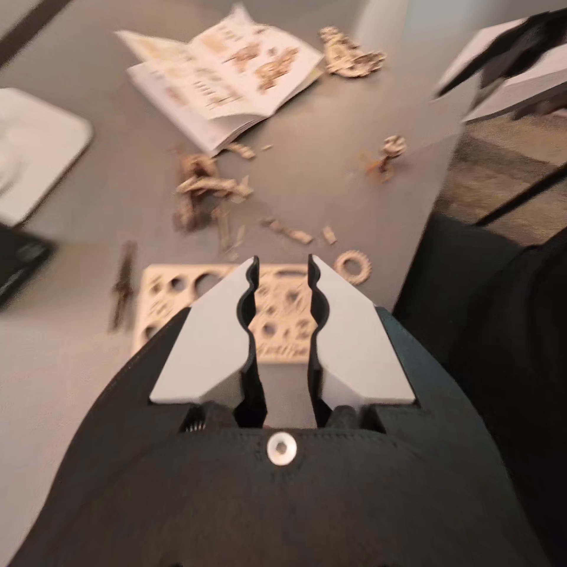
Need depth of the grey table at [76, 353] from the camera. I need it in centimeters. 22.3 cm
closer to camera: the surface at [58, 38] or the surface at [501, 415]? the surface at [501, 415]
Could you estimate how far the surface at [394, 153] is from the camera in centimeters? 23.2 cm
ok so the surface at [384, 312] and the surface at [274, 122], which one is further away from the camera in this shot the surface at [274, 122]
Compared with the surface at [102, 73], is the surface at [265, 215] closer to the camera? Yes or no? yes
